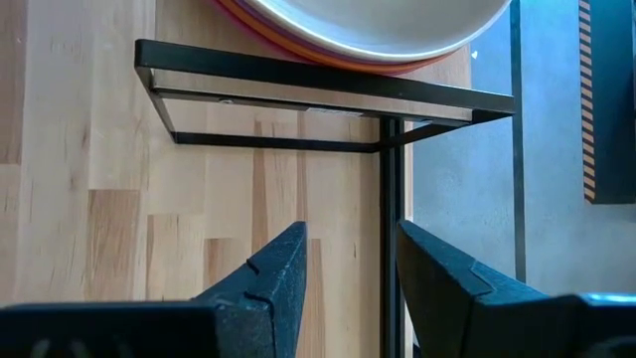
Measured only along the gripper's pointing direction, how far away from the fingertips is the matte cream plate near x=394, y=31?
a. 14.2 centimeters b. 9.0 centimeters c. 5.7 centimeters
b

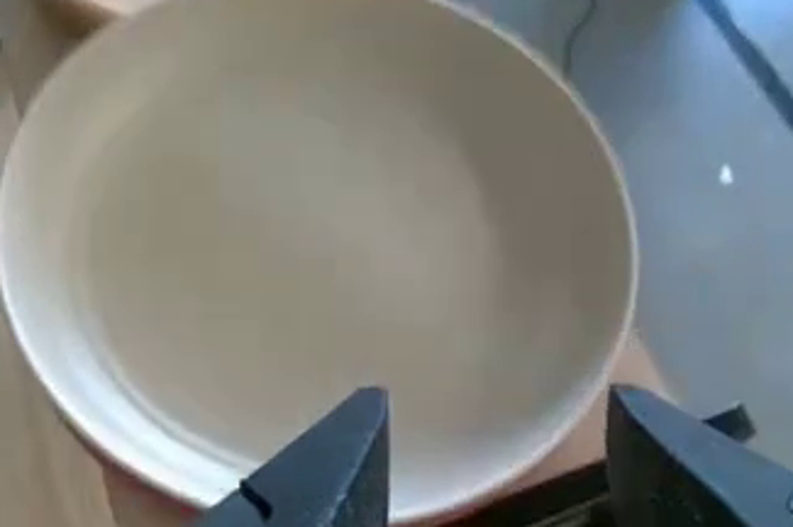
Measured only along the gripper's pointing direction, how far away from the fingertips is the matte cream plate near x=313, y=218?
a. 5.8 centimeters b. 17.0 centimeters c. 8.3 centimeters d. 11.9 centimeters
b

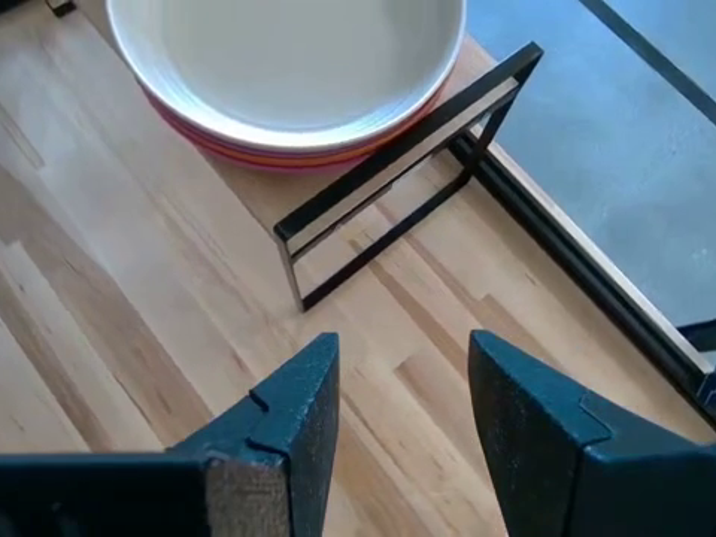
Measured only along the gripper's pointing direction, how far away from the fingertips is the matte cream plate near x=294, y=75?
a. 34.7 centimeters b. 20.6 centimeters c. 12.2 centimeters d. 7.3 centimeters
b

